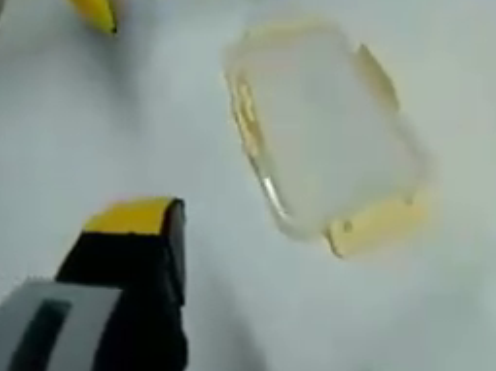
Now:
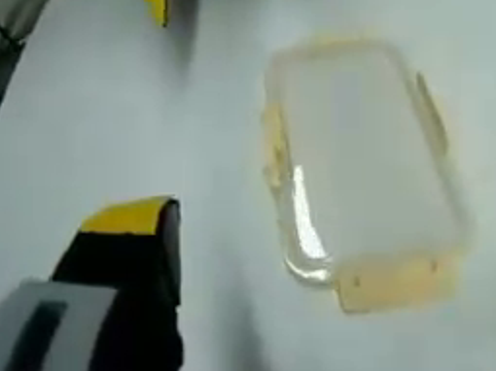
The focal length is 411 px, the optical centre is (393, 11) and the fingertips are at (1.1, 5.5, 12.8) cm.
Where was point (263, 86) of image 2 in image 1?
[223, 74]
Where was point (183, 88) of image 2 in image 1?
[144, 88]
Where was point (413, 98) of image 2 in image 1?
[358, 65]
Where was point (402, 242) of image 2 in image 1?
[375, 188]
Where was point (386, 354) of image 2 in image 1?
[385, 285]
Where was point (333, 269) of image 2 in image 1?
[320, 219]
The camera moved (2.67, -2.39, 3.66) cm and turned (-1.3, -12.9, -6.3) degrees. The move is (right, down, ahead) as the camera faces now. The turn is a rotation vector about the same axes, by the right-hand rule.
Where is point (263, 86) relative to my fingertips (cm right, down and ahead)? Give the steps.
Match in image 1: (223, 74)
Lens distortion: too large to triangulate
Depth by eye ≈ 28.5 cm
Right of the camera ≈ -9.5 cm
Down from the camera ≈ 5.4 cm
From the fingertips = (right, down, depth) - fingertips = (-9.5, 5.4, 28.5) - (1.1, 5.5, 12.8) = (-10.6, -0.1, 15.7) cm
Between the fingers? no
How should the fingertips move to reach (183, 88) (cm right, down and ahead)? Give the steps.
Match in image 1: (144, 88)
Lens distortion: too large to triangulate
Depth by eye ≈ 27.1 cm
Right of the camera ≈ -15.5 cm
Down from the camera ≈ 5.7 cm
From the fingertips = (right, down, depth) - fingertips = (-15.5, 5.7, 27.1) - (1.1, 5.5, 12.8) = (-16.6, 0.2, 14.3) cm
Between the fingers? no
